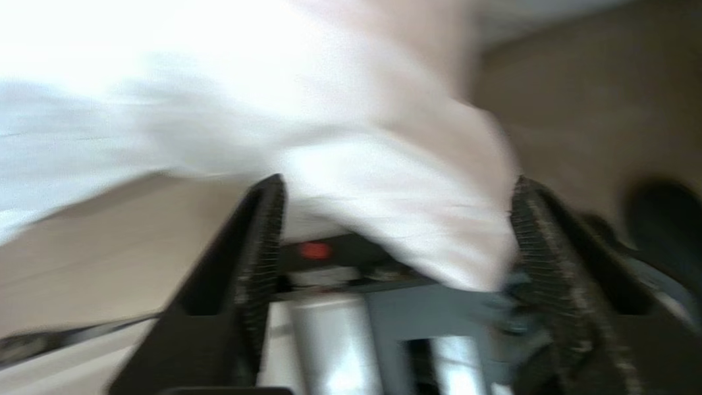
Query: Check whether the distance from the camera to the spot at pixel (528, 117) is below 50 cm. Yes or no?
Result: No
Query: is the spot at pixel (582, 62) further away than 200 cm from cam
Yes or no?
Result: No
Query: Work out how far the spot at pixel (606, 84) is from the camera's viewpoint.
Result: 73.8 cm
